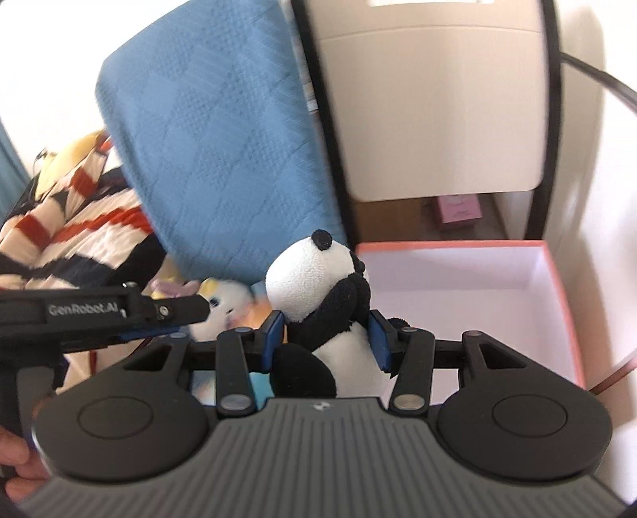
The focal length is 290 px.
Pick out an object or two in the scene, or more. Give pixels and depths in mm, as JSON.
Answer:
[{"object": "panda plush", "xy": [323, 299], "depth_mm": 134}, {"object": "small book", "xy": [458, 209], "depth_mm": 1027}, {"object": "quilted cushion", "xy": [215, 148], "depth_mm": 365}, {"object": "open box", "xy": [557, 303], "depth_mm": 292}, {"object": "striped blanket", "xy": [76, 239], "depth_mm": 627}, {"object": "chair", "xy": [434, 116], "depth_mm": 331}]

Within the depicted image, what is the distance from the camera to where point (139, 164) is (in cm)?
41.2

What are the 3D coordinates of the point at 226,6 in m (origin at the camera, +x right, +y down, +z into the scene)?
(-0.108, -0.268, 0.230)

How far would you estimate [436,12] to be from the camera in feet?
0.806

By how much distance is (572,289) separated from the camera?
402 millimetres

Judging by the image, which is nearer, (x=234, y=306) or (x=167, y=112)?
(x=167, y=112)

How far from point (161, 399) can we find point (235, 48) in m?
0.341

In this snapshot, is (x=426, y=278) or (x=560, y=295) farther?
(x=426, y=278)

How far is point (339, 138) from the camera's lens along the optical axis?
367mm

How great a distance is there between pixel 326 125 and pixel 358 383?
31.6 centimetres

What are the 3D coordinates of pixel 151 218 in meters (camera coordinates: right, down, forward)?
(-0.327, -0.055, 0.484)

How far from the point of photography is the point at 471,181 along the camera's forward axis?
1.245ft

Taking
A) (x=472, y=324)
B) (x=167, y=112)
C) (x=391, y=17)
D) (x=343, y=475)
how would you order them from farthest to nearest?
(x=472, y=324) → (x=167, y=112) → (x=391, y=17) → (x=343, y=475)

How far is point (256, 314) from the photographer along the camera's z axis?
0.467 metres

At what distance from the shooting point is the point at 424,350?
7.9 cm

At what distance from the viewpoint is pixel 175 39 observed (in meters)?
0.265

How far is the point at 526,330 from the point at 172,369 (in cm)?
49.2

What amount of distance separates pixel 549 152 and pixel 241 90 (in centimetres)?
42.7
